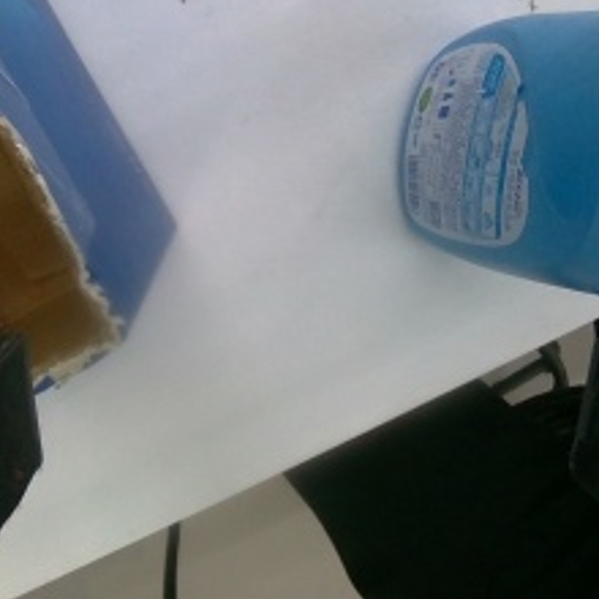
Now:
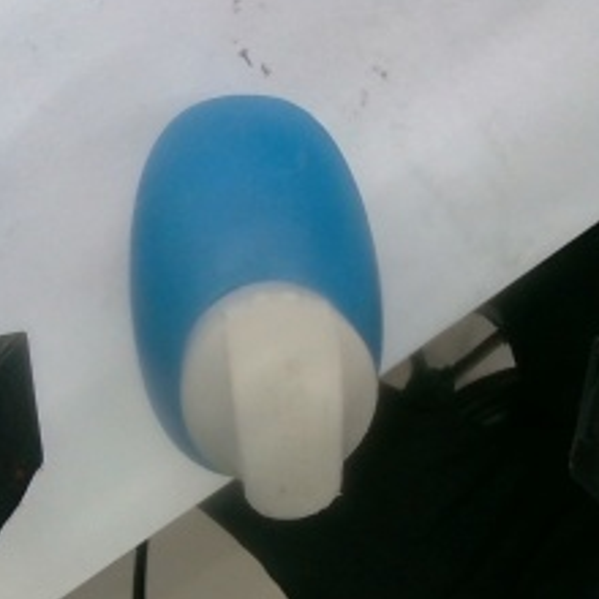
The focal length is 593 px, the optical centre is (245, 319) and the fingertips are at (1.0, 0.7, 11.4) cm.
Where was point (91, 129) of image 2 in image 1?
[351, 30]
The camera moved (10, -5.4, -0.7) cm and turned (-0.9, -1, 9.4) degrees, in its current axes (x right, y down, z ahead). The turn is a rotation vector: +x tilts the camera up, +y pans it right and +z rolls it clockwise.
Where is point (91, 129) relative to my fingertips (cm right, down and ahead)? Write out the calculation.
Match in image 1: (351, 30)
Lens distortion: small
Without the rotation = (351, 30) rotated by (0.9, 1, -9.4) degrees = (313, 3)
Parallax in x = 313 - 91 = 222 px
Pixels from centre = 313 - 245 = 68 px
Depth = (focal length * move right - pixels from centre * move ahead) / parallax = (593 * 10 - 68 * (-0.7)) / 222 = (5930 - (-47.6)) / 222 = 5977.6 / 222 = 26.9 cm
Right of the camera = (x - centre x) * depth / focal length = (91 - 245) * 26.9 / 593 = -7.0 cm
Down from the camera = (y - centre y) * depth / focal length = (129 - 319) * 26.9 / 593 = -8.6 cm
Offset = (right, down, depth) - fingertips = (-7.0, -8.6, 26.9) - (1.0, 0.7, 11.4) = (-8.0, -9.3, 15.5) cm
If I closed now, would that point be between the fingertips? no
